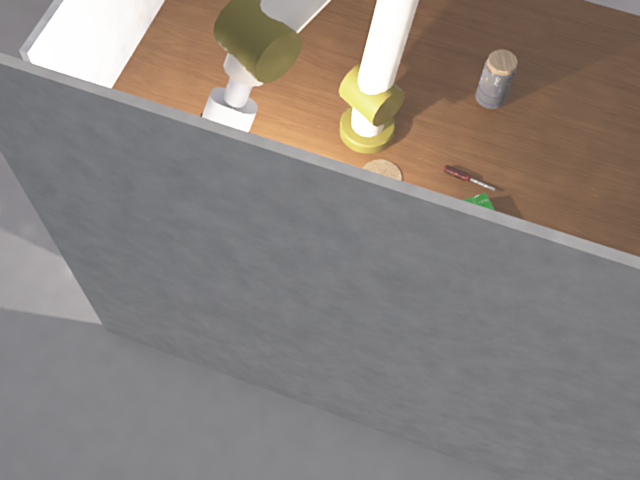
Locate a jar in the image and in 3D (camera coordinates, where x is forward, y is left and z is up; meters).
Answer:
(496, 79), at (1.896, -0.416, 0.379)

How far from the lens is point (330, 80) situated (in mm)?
2030

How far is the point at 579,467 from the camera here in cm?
207.9

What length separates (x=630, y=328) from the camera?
4.467 feet

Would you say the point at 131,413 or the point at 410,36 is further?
the point at 131,413

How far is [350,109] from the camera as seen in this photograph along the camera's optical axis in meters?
1.947

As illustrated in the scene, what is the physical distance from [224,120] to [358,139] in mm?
538

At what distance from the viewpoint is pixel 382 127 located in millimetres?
1909

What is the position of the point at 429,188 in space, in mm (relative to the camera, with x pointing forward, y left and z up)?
(1891, -258, 121)

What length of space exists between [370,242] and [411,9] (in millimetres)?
495

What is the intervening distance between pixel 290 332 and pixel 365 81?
0.637 meters

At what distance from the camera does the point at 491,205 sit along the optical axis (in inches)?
72.46

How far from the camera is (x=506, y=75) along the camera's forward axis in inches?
74.30

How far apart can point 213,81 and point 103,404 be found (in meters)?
1.080

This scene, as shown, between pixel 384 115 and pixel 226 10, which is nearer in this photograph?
pixel 226 10

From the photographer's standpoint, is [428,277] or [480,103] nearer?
[428,277]

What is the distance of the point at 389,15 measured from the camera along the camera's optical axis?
1.593m

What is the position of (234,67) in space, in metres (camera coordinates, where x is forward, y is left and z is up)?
(1.350, 0.144, 0.290)
